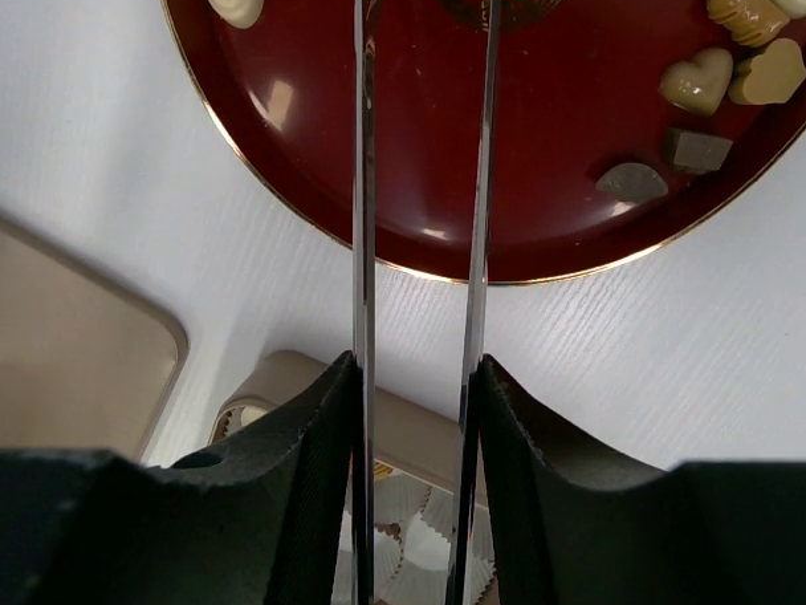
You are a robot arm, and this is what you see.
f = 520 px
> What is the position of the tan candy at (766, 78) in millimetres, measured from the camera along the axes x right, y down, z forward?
[143, -92, 216]
